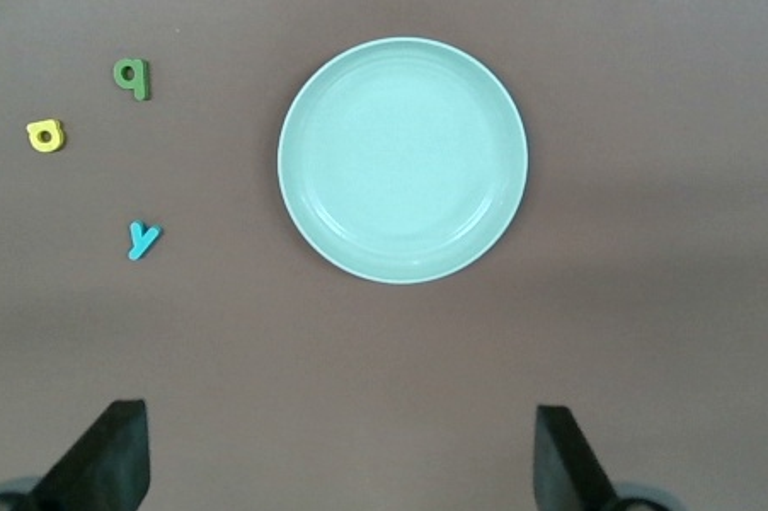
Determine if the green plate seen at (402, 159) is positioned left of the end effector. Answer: No
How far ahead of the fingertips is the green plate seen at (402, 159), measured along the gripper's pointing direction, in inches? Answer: Approximately 15.3 in
